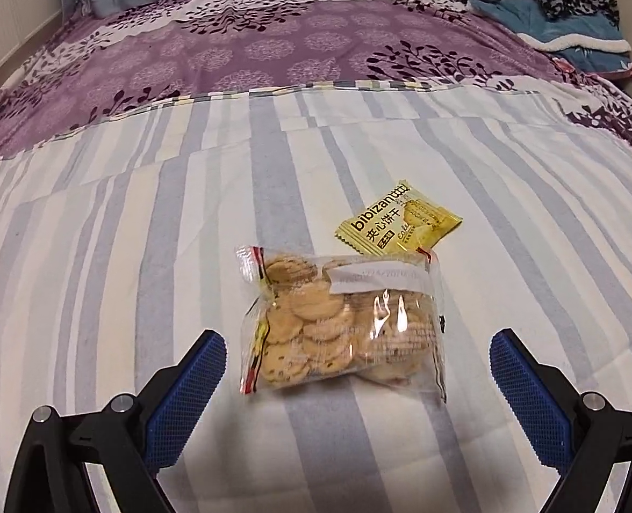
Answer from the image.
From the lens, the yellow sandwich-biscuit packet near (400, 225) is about 20.1 cm away.
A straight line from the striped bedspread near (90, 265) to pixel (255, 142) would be 17.7 cm long.
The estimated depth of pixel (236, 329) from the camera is 17.8 cm.
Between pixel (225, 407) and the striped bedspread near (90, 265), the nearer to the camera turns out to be pixel (225, 407).
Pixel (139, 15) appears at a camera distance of 72.6 cm.
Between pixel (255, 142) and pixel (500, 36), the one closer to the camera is pixel (255, 142).
